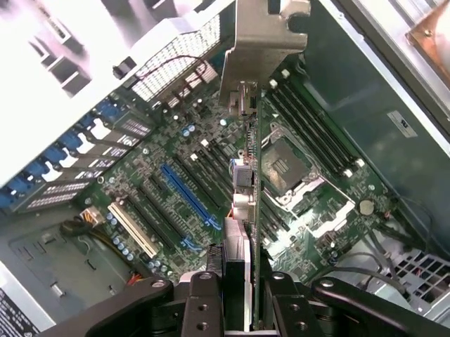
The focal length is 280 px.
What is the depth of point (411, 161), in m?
0.275
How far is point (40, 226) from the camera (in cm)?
28.1
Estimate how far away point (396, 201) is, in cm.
35.5
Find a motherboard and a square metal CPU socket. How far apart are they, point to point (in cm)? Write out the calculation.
Motherboard: pixel (163, 201), depth ≈ 36.1 cm
Square metal CPU socket: pixel (285, 170), depth ≈ 36.0 cm
Difference in the image plane ≈ 16.3 cm
Depth difference = 36.1 - 36.0 = 0.1 cm
Total distance = √(difference in the image plane² + depth difference²) = √(16.3² + 0.1²) = 16.3 cm
